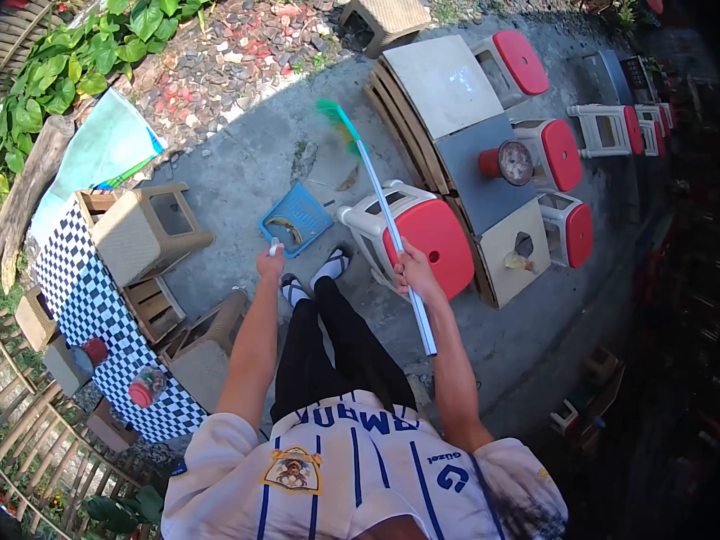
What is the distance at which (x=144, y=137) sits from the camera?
92.7 cm

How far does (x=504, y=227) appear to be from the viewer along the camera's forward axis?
109.1cm

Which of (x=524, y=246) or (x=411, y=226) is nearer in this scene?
(x=411, y=226)

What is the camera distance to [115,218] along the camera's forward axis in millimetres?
704

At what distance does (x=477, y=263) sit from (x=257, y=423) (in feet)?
3.583

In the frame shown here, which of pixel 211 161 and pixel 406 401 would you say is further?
pixel 211 161

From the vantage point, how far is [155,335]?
938 mm

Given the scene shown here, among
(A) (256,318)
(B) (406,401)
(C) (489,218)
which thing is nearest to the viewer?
(A) (256,318)

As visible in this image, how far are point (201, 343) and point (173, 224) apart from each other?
2.282 feet

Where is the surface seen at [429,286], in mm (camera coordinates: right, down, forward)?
(130, 32, 505)

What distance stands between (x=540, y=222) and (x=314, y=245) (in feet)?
3.713

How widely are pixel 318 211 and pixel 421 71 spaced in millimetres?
774

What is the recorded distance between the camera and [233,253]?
4.106 ft

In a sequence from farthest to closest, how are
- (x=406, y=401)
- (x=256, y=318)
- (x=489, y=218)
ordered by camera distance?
(x=489, y=218), (x=406, y=401), (x=256, y=318)

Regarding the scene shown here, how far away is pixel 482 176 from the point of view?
3.218 feet

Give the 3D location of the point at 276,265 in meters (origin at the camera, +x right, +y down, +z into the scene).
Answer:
(-0.204, -0.010, 0.661)

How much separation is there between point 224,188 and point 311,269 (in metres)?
0.584

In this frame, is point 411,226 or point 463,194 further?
point 463,194

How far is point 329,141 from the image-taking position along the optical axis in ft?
3.672

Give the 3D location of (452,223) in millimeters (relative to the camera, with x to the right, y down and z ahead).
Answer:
(288, -142, 818)

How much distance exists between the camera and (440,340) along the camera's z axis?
1.578 ft

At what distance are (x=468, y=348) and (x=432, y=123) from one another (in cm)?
142.8

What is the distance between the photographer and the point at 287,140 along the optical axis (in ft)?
3.827
